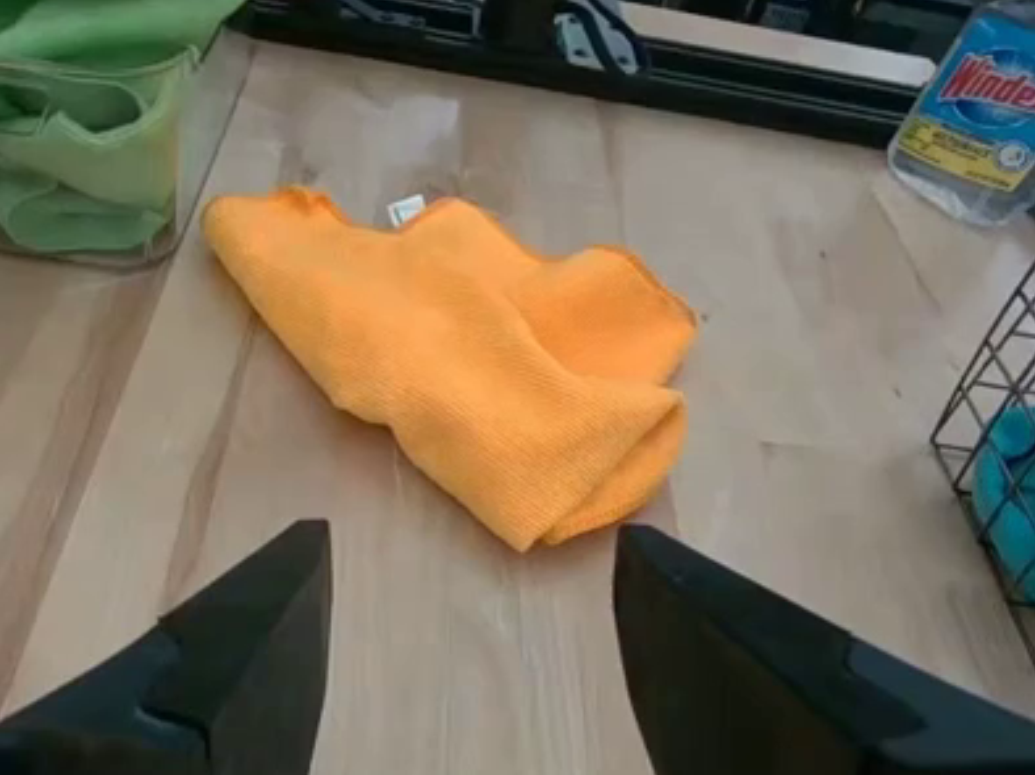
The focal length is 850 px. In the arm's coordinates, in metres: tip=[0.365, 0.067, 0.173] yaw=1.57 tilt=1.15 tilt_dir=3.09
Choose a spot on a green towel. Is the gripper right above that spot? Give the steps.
Green towel: at (30, 151)
Going straight down, the gripper lands: below the picture
Offset right in the picture: about -0.153 m
Offset up in the picture: about 0.257 m
Picture right, in the arm's axes = (cos(yaw), sin(yaw)) = (cos(1.57), sin(1.57)) = (0.001, 1.000)
Picture up, in the arm's axes = (-sin(yaw), cos(yaw)) = (-1.000, 0.001)
Move = offset right * picture right + offset up * picture up = -0.153 * (0.001, 1.000) + 0.257 * (-1.000, 0.001) = (-0.257, -0.153) m
Goal = tip + move = (0.365, 0.067) + (-0.257, -0.153) = (0.108, -0.086) m
Distance to move = sqrt((-0.257)^2 + (-0.153)^2) = 0.299 m
Lined up (within 0.02 m)? 0.299 >= 0.02, so no
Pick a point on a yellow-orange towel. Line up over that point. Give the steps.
Yellow-orange towel: at (503, 350)
Going straight down, the gripper lands: below the picture
Offset right in the picture: about 0.046 m
Offset up in the picture: about 0.196 m
Picture right, in the arm's axes = (cos(yaw), sin(yaw)) = (cos(1.57), sin(1.57)) = (0.001, 1.000)
Picture up, in the arm's axes = (-sin(yaw), cos(yaw)) = (-1.000, 0.001)
Move = offset right * picture right + offset up * picture up = 0.046 * (0.001, 1.000) + 0.196 * (-1.000, 0.001) = (-0.196, 0.046) m
Goal = tip + move = (0.365, 0.067) + (-0.196, 0.046) = (0.169, 0.113) m
Distance to move = sqrt((-0.196)^2 + 0.046^2) = 0.201 m
Lined up already (within 0.02 m)? 0.201 >= 0.02, so no
